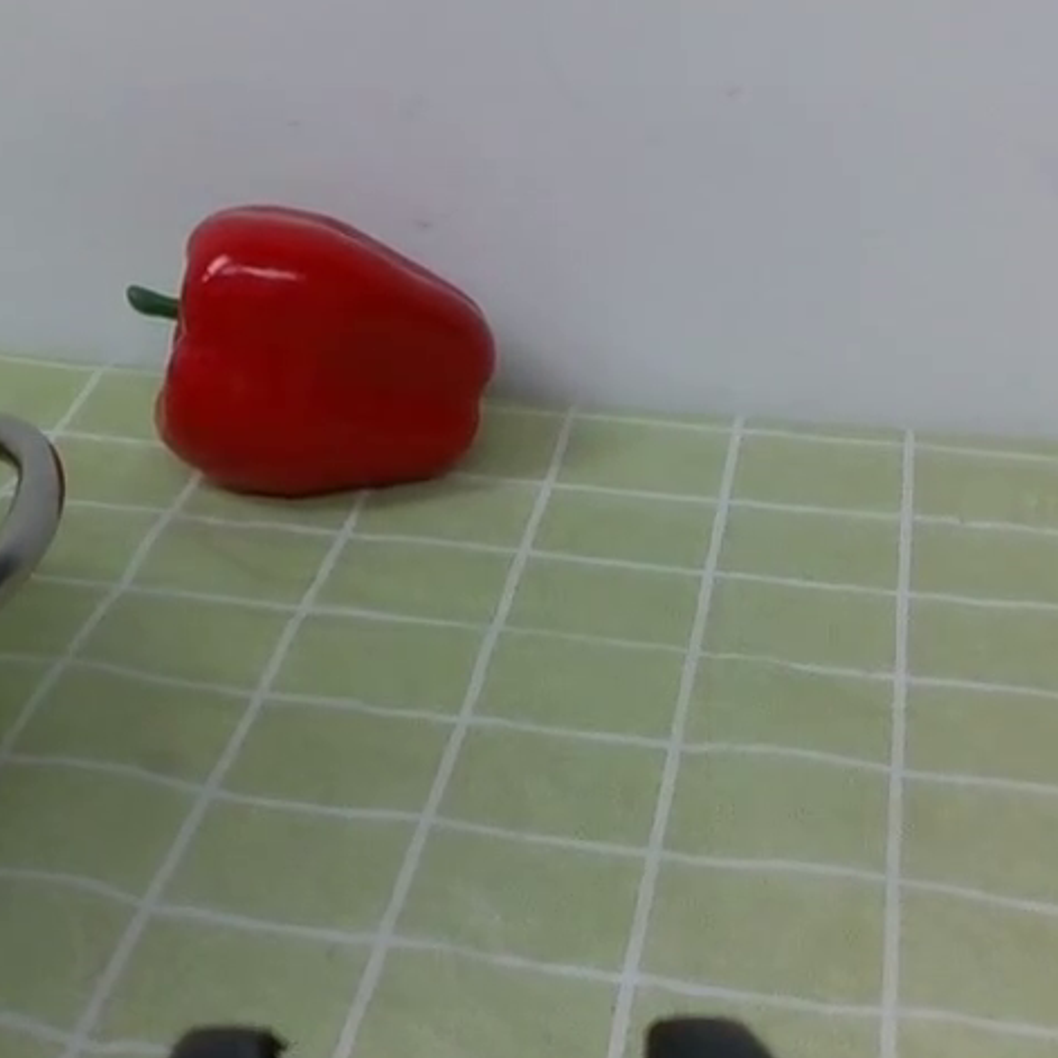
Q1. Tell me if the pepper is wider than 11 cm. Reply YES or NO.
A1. NO

